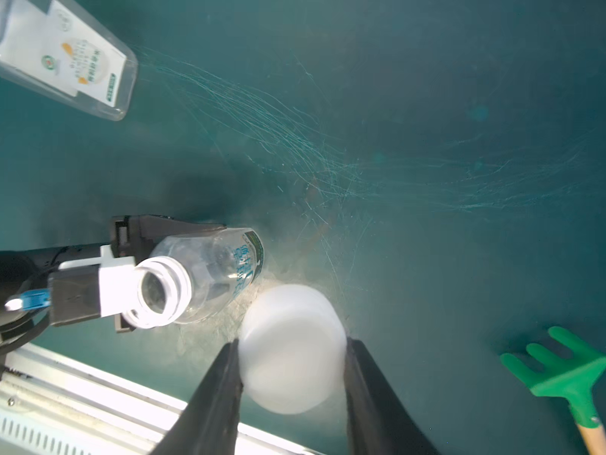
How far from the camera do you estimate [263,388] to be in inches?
3.57

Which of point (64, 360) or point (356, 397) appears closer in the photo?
point (356, 397)

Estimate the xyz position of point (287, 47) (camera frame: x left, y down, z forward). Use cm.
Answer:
(2.0, -20.7, 30.3)

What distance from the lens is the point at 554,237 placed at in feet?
0.99

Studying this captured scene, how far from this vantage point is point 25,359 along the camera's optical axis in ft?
1.08

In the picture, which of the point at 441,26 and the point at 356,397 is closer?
the point at 356,397

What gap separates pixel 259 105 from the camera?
1.007 feet

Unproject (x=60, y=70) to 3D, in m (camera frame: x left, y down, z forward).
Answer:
(0.236, -0.141, 0.221)

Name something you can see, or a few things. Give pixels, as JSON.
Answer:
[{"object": "round bottle", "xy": [218, 270]}]

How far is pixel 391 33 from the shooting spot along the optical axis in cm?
29.9

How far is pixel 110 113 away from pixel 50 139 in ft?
0.36

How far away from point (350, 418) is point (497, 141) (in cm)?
32.6

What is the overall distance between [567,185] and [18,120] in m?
0.69

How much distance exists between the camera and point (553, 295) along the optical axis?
30.6 centimetres

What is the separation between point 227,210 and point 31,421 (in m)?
0.38

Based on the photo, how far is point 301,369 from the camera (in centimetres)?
9.1

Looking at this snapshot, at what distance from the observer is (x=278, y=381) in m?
0.09

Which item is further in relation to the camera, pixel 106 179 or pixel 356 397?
pixel 106 179
